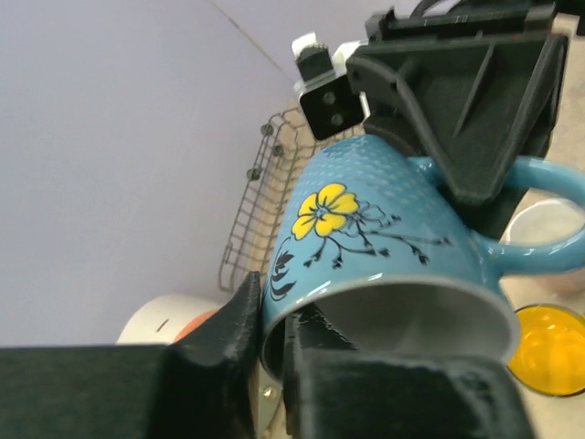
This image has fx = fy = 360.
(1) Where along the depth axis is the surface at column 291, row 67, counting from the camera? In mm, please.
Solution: 954 mm
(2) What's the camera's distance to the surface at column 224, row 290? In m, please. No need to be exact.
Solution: 0.79 m
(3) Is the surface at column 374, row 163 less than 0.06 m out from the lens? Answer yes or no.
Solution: no
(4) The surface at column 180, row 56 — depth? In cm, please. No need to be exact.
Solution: 75 cm
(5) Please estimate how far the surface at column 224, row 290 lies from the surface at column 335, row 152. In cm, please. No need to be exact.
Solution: 68 cm
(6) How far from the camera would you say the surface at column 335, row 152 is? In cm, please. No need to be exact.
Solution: 16 cm
